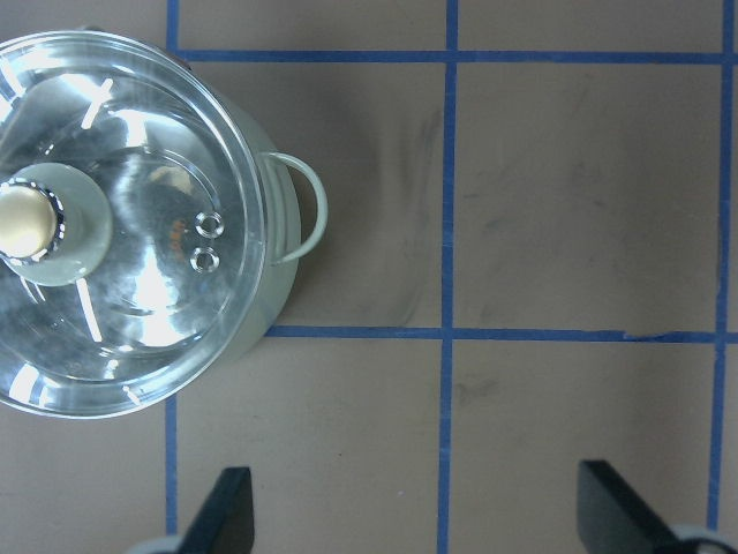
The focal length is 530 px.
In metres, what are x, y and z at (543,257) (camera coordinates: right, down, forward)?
(0.144, -0.013, 0.459)

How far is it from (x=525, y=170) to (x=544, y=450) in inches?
9.62

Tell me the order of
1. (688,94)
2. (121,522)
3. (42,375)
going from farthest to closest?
(121,522), (688,94), (42,375)

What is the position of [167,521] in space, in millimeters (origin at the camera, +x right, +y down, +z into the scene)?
(-187, 222, 477)

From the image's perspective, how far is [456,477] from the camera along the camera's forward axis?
469 millimetres

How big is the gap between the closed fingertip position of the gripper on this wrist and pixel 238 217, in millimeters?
248

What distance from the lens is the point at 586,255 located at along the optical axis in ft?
1.502

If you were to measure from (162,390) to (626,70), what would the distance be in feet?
1.441

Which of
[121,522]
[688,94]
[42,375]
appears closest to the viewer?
[42,375]

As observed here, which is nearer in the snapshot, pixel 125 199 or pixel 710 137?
pixel 125 199

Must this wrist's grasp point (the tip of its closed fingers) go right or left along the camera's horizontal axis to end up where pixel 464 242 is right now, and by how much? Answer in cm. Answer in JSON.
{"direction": "right", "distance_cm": 6.5}

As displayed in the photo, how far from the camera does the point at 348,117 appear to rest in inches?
18.00

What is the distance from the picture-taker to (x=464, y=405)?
0.466 m

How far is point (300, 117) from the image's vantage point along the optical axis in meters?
0.458

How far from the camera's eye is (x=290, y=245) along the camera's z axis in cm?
38.6

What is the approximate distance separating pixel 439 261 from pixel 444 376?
0.101 meters

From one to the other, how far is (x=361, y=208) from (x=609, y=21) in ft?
0.859

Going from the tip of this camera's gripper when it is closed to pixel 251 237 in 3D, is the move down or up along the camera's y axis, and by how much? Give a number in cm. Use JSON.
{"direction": "up", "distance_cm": 8.3}

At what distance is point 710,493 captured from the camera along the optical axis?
1.524 feet

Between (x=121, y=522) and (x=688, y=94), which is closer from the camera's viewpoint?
(x=688, y=94)

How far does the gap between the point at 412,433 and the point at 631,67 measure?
365mm

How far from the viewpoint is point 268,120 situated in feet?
1.506

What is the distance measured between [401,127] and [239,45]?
15.6 cm

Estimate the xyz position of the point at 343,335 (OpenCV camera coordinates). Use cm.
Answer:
(-2.9, 5.4, 46.6)

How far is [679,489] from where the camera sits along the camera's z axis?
465mm

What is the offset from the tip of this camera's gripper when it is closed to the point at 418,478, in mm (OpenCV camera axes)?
(26, 121, 310)

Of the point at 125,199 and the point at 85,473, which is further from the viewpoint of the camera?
the point at 85,473
